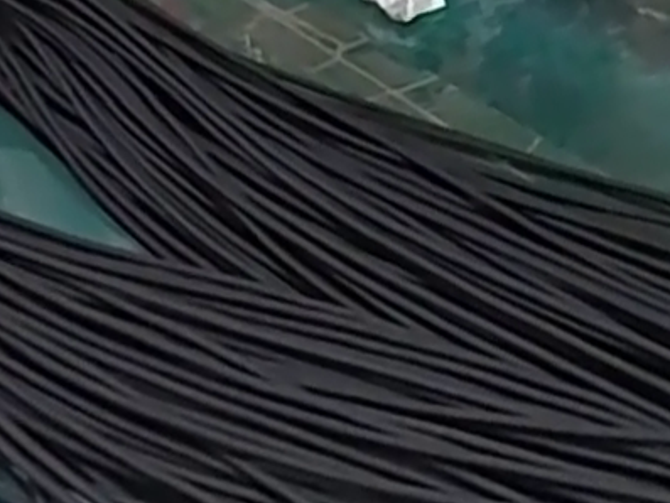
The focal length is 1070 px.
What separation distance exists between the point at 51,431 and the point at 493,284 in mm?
163

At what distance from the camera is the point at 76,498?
1.204 feet

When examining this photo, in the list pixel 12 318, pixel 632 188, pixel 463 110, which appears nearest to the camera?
pixel 12 318

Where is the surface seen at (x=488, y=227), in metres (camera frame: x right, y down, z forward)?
(0.062, -0.010, 0.429)

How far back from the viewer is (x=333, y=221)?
43.4cm

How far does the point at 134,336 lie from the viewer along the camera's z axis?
1.310ft

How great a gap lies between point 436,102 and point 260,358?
0.687 ft

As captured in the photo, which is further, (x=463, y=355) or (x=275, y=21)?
(x=275, y=21)

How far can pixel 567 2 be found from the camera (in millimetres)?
601

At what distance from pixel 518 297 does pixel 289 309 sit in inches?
3.32

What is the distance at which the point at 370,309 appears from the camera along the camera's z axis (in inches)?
15.55

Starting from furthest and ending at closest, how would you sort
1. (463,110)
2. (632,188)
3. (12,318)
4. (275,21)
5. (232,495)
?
(275,21)
(463,110)
(632,188)
(12,318)
(232,495)

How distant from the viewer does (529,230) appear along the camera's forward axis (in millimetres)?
429

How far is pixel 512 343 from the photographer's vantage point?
14.77 inches

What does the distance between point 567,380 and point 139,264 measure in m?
0.18

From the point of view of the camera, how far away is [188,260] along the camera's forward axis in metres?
0.44

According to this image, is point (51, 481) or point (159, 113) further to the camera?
point (159, 113)

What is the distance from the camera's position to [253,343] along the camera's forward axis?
392mm

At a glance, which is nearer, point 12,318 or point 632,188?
point 12,318

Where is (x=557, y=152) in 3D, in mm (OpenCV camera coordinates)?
(104, -46, 495)

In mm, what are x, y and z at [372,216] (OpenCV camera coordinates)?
(15, -14, 433)

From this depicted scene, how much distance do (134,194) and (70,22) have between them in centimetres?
11.0
